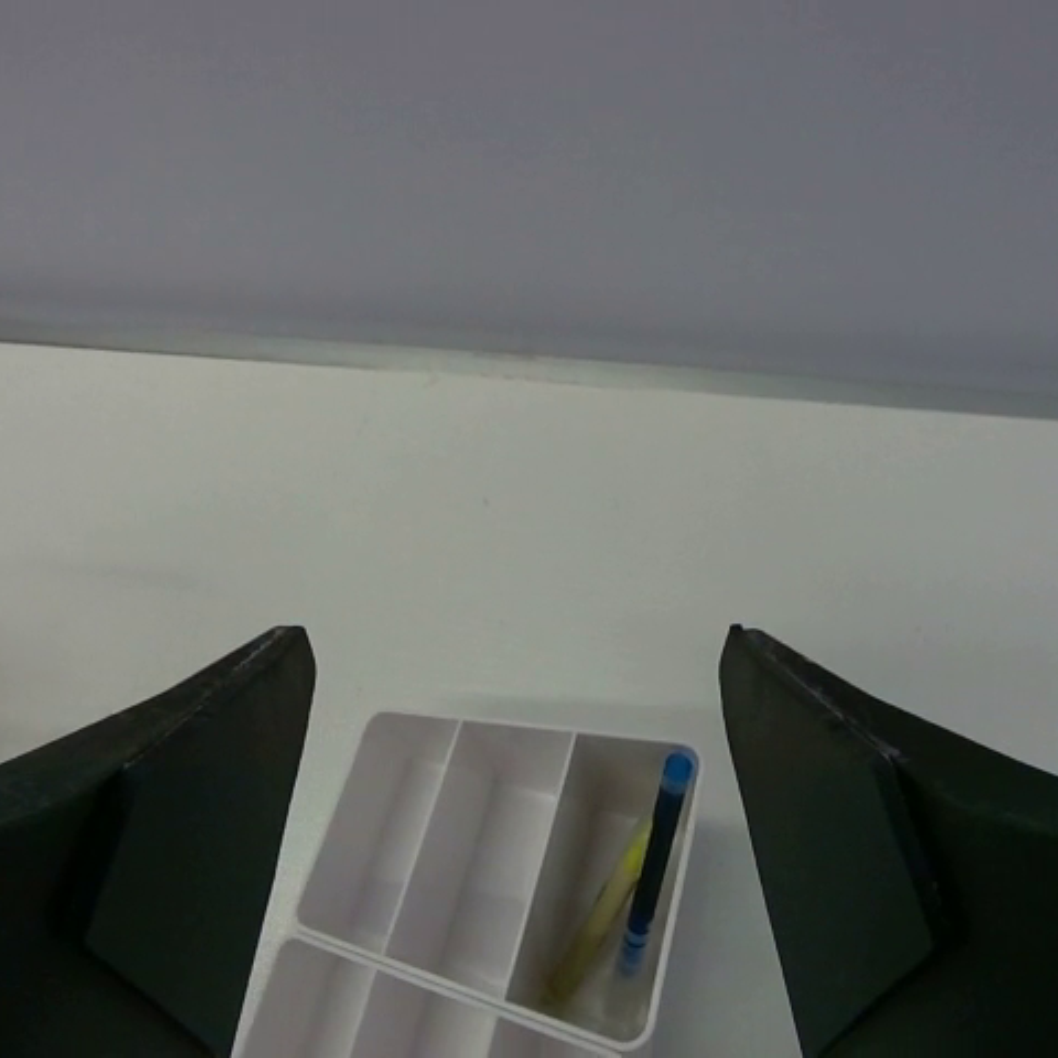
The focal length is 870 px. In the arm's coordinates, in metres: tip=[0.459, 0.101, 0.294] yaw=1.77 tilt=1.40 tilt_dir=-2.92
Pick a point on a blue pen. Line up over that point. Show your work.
Blue pen: pixel (655, 862)
Spot straight below the gripper: (596, 890)
Gap right in the picture ≈ 0.025 m
Gap up in the picture ≈ 0.001 m
Picture right, in the arm's axes = (cos(yaw), sin(yaw)) = (cos(1.77), sin(1.77)) = (-0.198, 0.980)
Picture up, in the arm's axes = (-sin(yaw), cos(yaw)) = (-0.980, -0.198)
Move = gap right × picture right + gap up × picture up = 0.025 × (-0.198, 0.980) + 0.001 × (-0.980, -0.198) = (-0.006, 0.024) m
Goal = tip + move = (0.459, 0.101) + (-0.006, 0.024) = (0.453, 0.125) m
Length of the move = √((-0.006)² + 0.024²) = 0.025 m
Lined up before the move (within 0.02 m)? 0.025 ≥ 0.02, so no
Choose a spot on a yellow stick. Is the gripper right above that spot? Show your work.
Yellow stick: pixel (596, 924)
Spot straight below the gripper: (596, 890)
Gap right in the picture ≈ 0.000 m
Gap up in the picture ≈ -0.015 m
Picture right, in the arm's axes = (cos(yaw), sin(yaw)) = (cos(1.77), sin(1.77)) = (-0.198, 0.980)
Picture up, in the arm's axes = (-sin(yaw), cos(yaw)) = (-0.980, -0.198)
Move = gap right × picture right + gap up × picture up = 0.000 × (-0.198, 0.980) + (-0.015) × (-0.980, -0.198) = (0.015, 0.003) m
Goal = tip + move = (0.459, 0.101) + (0.015, 0.003) = (0.474, 0.104) m
Length of the move = √(0.015² + 0.003²) = 0.015 m
Lined up (within 0.02 m)? 0.015 < 0.02, so yes
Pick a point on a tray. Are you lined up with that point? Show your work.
Tray: pixel (389, 825)
Spot straight below the gripper: (596, 890)
Gap right in the picture ≈ -0.098 m
Gap up in the picture ≈ 0.033 m
Picture right, in the arm's axes = (cos(yaw), sin(yaw)) = (cos(1.77), sin(1.77)) = (-0.198, 0.980)
Picture up, in the arm's axes = (-sin(yaw), cos(yaw)) = (-0.980, -0.198)
Move = gap right × picture right + gap up × picture up = -0.098 × (-0.198, 0.980) + 0.033 × (-0.980, -0.198) = (-0.013, -0.103) m
Goal = tip + move = (0.459, 0.101) + (-0.013, -0.103) = (0.446, -0.002) m
Length of the move = √((-0.013)² + (-0.103)²) = 0.104 m
Lined up (within 0.02 m)? 0.104 ≥ 0.02, so no
